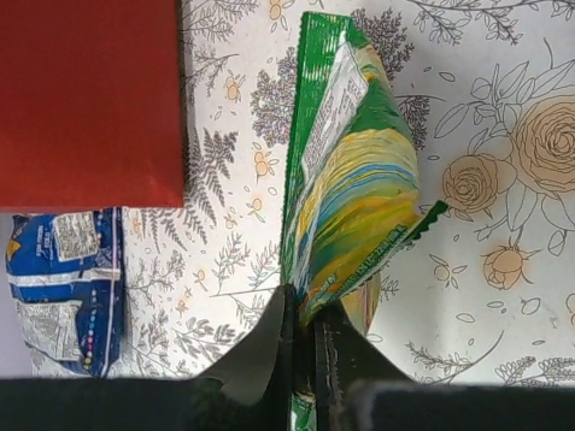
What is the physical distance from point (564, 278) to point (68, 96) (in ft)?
0.96

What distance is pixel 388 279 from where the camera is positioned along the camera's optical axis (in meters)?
0.24

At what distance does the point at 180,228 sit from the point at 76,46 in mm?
149

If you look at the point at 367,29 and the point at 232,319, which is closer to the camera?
the point at 367,29

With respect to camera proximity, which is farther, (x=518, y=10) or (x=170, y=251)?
(x=170, y=251)

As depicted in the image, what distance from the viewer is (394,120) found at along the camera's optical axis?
0.486ft

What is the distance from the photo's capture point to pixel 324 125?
16.9 centimetres

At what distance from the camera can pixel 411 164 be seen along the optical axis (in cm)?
13.9

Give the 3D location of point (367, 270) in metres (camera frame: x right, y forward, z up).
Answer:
(0.020, 0.116, -0.014)

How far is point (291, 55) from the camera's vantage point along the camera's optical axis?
11.28 inches

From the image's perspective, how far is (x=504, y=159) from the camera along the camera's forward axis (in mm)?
199

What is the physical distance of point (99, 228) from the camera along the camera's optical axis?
0.46m

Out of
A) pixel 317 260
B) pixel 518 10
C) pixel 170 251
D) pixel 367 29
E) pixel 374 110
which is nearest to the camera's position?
pixel 317 260

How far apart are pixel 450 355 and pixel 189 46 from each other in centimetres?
28.4

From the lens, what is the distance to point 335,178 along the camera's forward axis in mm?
137

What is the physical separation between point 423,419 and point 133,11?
0.35 m

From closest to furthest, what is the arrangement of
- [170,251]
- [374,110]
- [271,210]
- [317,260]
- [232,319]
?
1. [317,260]
2. [374,110]
3. [271,210]
4. [232,319]
5. [170,251]

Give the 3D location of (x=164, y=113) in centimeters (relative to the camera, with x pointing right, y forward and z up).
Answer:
(-8.9, 35.2, 7.4)

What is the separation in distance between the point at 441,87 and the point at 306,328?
0.16 meters

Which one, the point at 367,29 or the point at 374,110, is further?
the point at 367,29

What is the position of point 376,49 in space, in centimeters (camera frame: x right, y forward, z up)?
(4.6, 24.3, 8.5)

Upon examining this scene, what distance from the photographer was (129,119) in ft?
1.09

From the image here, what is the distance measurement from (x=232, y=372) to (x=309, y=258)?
2.06 inches
